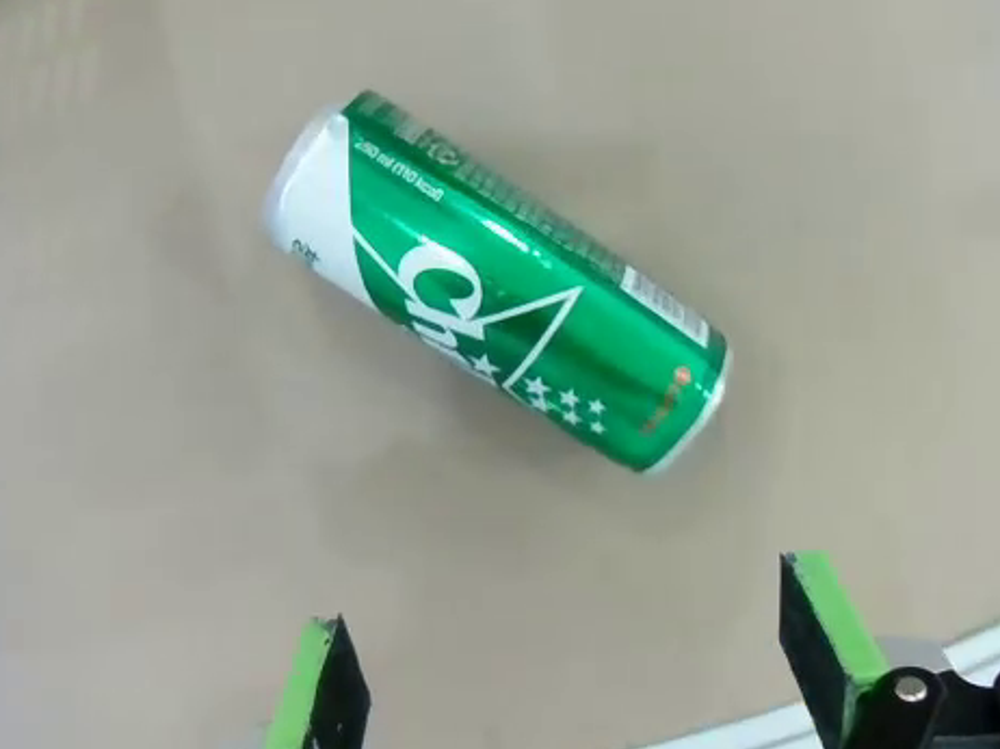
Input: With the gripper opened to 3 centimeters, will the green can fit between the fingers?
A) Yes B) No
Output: B) No
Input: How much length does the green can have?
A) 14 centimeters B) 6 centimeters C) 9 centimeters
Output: A) 14 centimeters
